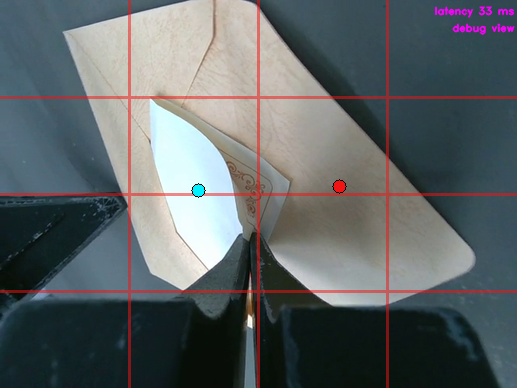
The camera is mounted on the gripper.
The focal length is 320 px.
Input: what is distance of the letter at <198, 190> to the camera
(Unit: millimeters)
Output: Roughly 155 mm.
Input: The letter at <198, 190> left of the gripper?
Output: Yes.
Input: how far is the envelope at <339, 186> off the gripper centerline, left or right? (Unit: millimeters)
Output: 32 mm right.
